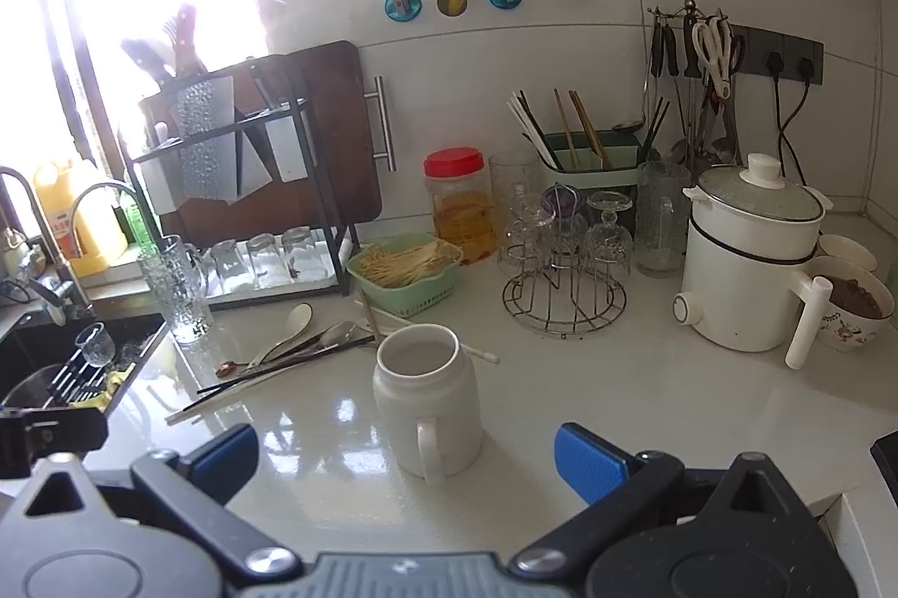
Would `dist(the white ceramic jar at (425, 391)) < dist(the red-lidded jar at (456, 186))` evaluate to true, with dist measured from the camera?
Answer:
Yes.
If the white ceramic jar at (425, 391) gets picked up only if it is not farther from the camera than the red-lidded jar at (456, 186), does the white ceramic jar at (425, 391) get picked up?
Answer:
Yes.
